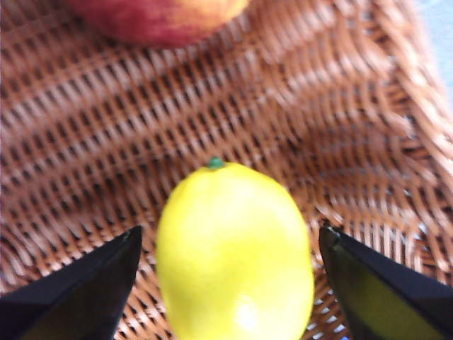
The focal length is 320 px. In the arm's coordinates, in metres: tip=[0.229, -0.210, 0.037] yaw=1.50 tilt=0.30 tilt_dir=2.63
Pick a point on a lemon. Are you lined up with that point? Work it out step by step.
Lemon: pixel (234, 261)
Spot straight below the gripper: (231, 235)
Gap right in the image ≈ -0.003 m
Gap up in the image ≈ 0.000 m
Image right, in the arm's axes = (cos(yaw), sin(yaw)) = (cos(1.50), sin(1.50)) = (0.071, 0.997)
Image up, in the arm's axes = (-sin(yaw), cos(yaw)) = (-0.997, 0.071)
Move = gap right * image right + gap up * image up = -0.003 * (0.071, 0.997) + 0.000 * (-0.997, 0.071) = (0.000, -0.003) m
Goal = tip + move = (0.229, -0.210) + (0.000, -0.003) = (0.229, -0.213) m
Length of the move = sqrt(0.000^2 + (-0.003)^2) = 0.003 m
Lined up (within 0.02 m)? 0.003 < 0.02, so yes
